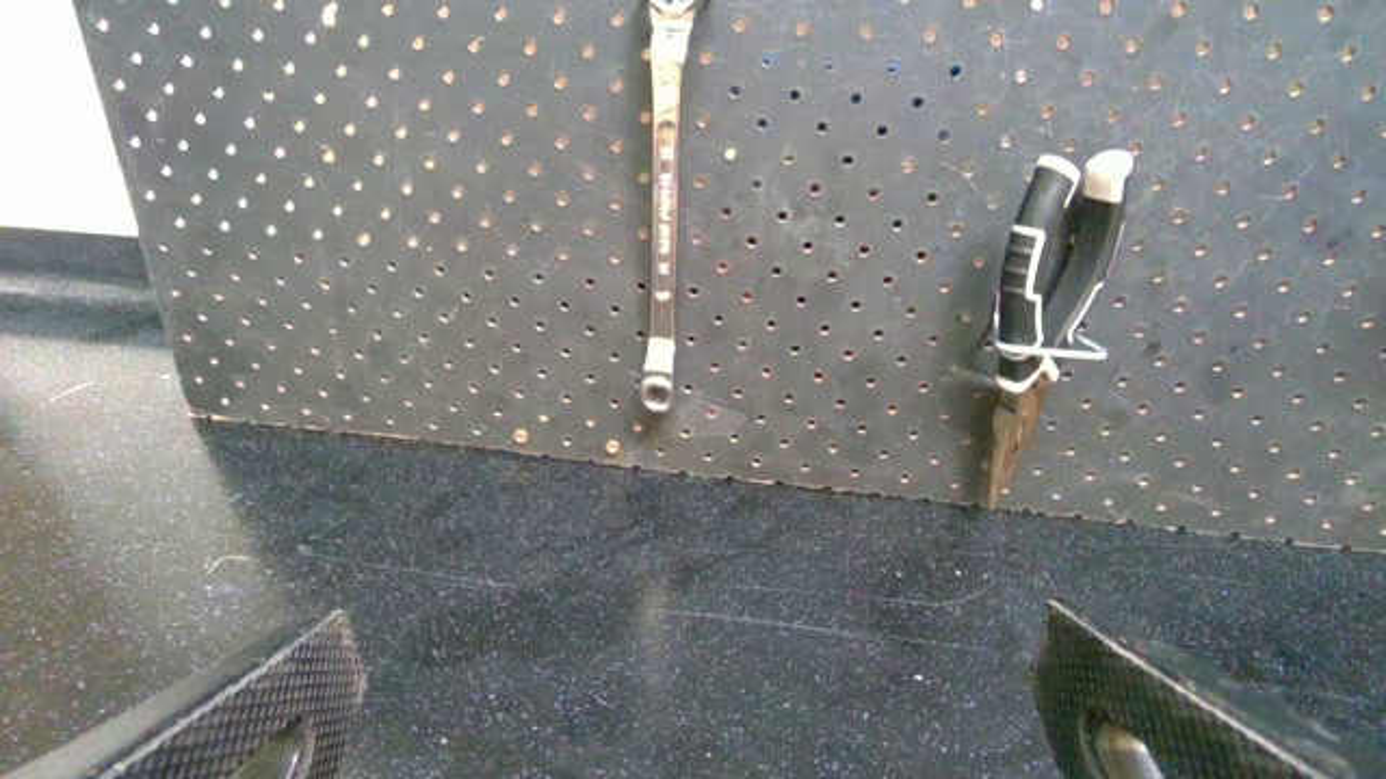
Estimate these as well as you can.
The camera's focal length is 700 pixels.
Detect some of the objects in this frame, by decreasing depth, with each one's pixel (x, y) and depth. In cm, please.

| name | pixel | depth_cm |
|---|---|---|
| black pegboard | [397, 219] | 34.8 |
| metal wrench | [661, 323] | 34.7 |
| black handled pliers | [1066, 232] | 29.0 |

